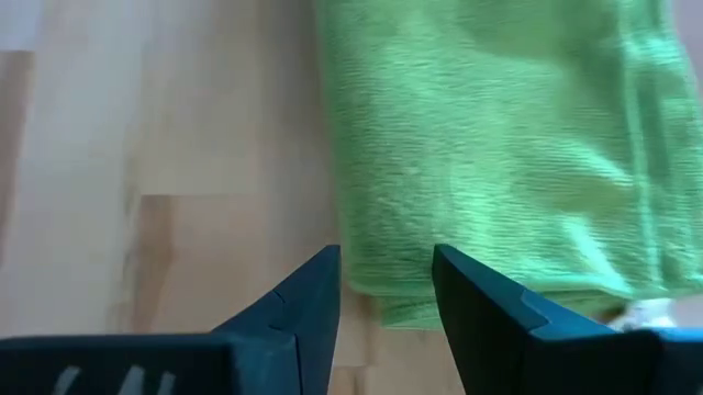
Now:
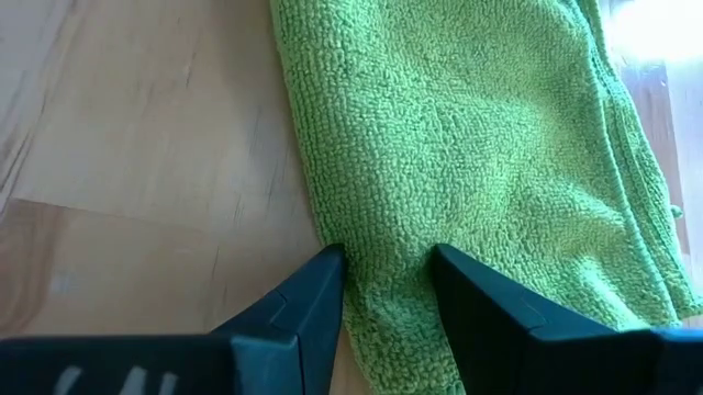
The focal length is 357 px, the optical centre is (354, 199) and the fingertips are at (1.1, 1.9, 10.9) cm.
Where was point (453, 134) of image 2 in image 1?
[461, 98]
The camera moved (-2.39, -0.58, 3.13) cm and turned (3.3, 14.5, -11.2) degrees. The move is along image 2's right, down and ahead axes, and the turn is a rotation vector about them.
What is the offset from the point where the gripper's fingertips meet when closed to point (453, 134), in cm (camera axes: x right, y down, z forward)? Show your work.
Same point in image 1: (461, 98)
Lens distortion: small
Corrected for the turn = (461, 98) rotated by (-3.3, -14.5, 11.2) degrees = (382, 137)
Shift in x = 382 - 453 = -71 px
Pixels from centre = 382 - 354 = 28 px
Depth = (focal length · move right - pixels from centre · move ahead) / shift = (357 · (-2.39) - 28 · 3.13) / (-71) = (-853.23 - 87.64) / (-71) = -940.87 / (-71) = 13.3 cm
Right of the camera = (x - centre x) · depth / focal length = (453 - 354) · 13.3 / 357 = 3.7 cm
Down from the camera = (y - centre y) · depth / focal length = (134 - 199) · 13.3 / 357 = -2.4 cm
From the fingertips = (right, down, depth) - fingertips = (3.7, -2.4, 13.3) - (1.1, 1.9, 10.9) = (2.6, -4.3, 2.4) cm
Is that point where the fingertips would close? no
